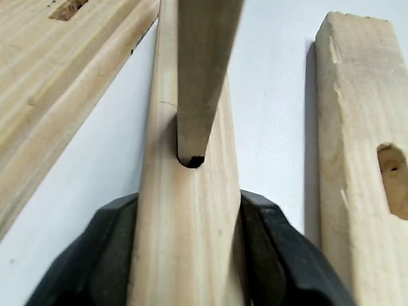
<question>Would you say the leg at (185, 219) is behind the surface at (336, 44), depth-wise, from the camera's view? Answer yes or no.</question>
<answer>no</answer>
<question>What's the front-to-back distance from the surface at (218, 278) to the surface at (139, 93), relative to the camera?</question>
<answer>0.076 meters</answer>
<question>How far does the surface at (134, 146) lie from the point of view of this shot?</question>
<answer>0.120 meters</answer>
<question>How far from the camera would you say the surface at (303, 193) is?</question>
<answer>0.112 meters</answer>
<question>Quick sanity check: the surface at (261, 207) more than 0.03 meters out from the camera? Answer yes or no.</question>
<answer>yes</answer>
